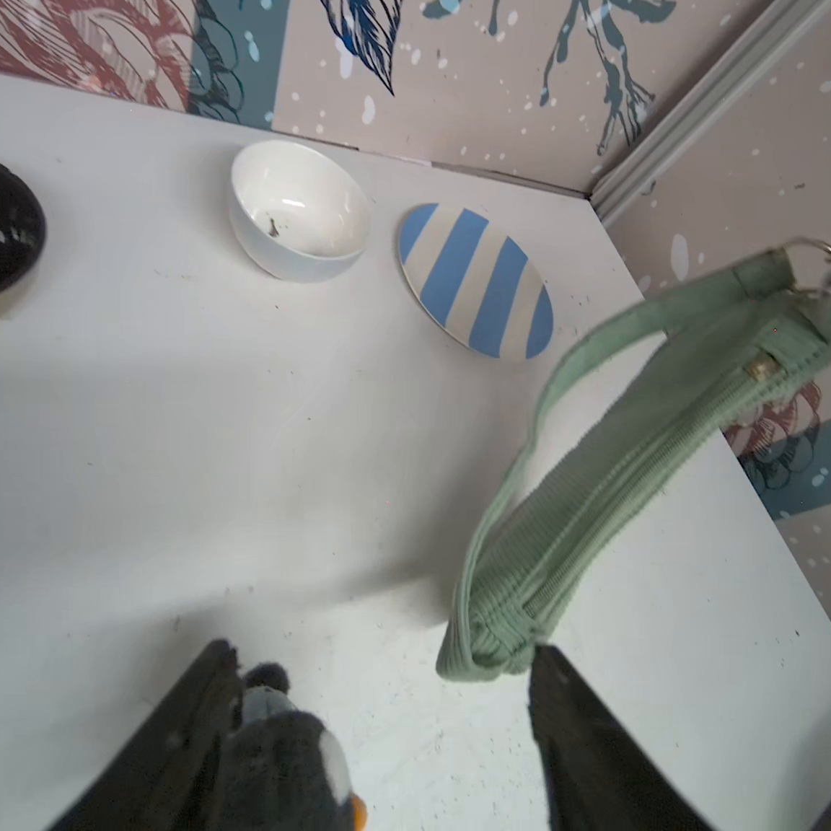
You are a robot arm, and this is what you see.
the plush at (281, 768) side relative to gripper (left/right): left
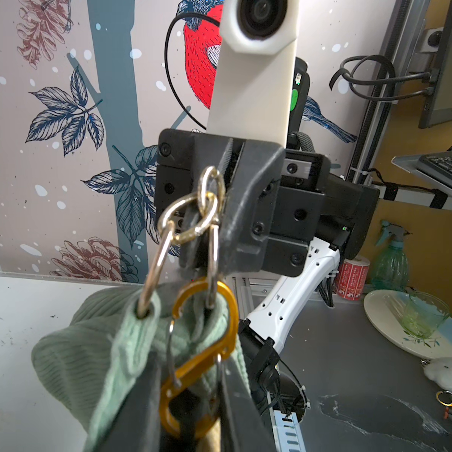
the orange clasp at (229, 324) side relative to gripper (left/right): right
